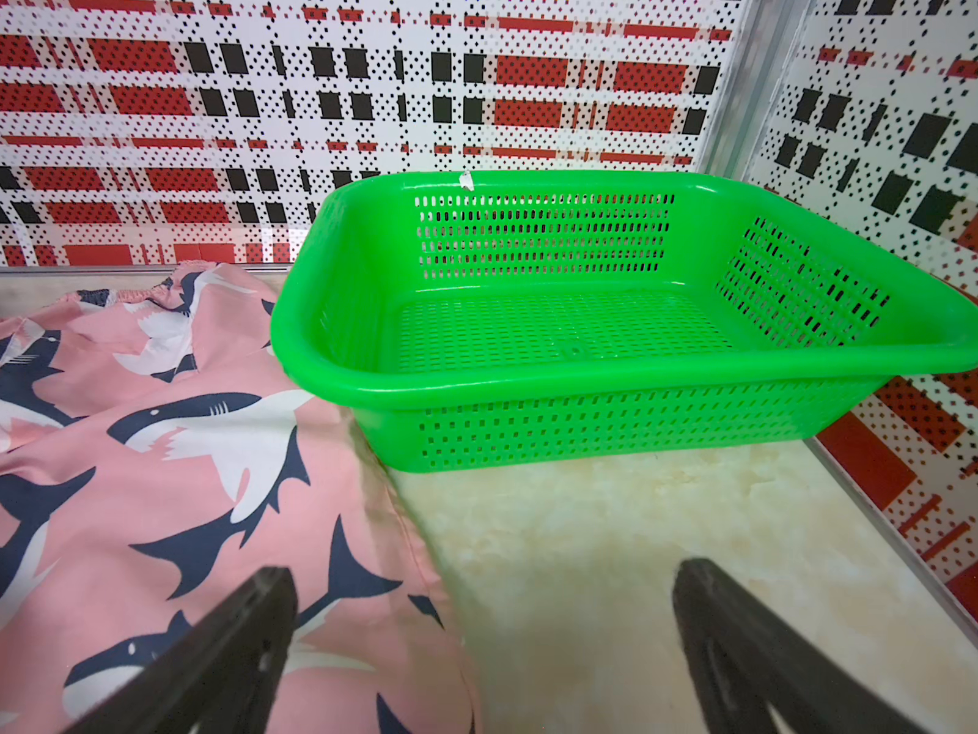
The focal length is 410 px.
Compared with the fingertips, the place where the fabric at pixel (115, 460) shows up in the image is higher.
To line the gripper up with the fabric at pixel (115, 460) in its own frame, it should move 19.8 centimeters to the left and 5.5 centimeters down.
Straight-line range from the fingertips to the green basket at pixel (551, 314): 32.5 centimeters.
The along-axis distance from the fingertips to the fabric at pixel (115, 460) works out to 11.3 centimeters.
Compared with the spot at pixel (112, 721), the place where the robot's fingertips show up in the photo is higher.
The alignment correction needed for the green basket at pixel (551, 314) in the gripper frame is 6.8 centimeters to the right and 5.1 centimeters down.
